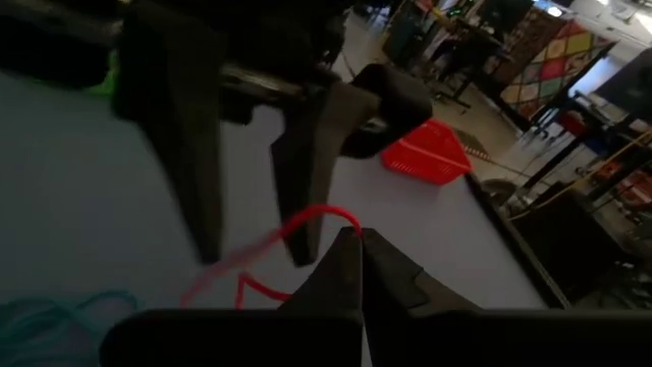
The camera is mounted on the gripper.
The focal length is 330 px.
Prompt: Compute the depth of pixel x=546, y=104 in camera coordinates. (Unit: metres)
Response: About 4.376 metres.

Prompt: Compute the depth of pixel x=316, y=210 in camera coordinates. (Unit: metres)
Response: About 0.132 metres.

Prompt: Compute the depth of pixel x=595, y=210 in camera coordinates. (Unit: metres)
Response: About 2.049 metres.

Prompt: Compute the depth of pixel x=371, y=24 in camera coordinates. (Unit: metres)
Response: About 4.913 metres.

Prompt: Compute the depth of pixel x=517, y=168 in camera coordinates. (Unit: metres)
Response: About 3.639 metres.

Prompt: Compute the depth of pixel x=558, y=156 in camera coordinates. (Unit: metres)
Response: About 3.146 metres.

